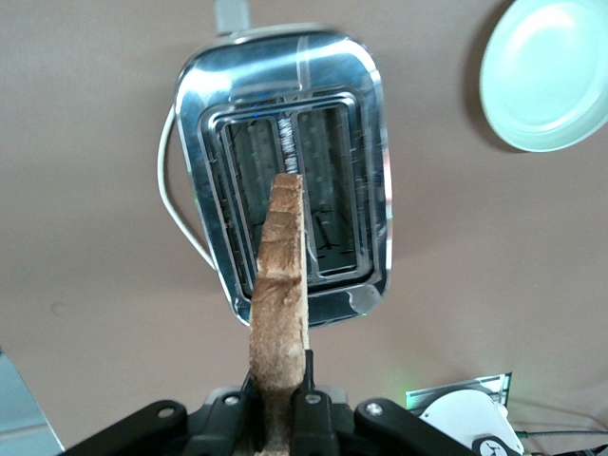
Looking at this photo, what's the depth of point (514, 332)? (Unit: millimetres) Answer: approximately 621 mm
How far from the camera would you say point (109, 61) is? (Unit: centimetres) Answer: approximately 39.3 cm
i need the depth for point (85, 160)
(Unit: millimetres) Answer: approximately 429 mm
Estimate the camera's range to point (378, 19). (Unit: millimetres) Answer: approximately 410 mm
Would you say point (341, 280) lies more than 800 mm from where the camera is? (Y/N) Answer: N
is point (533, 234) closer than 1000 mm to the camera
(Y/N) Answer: Y
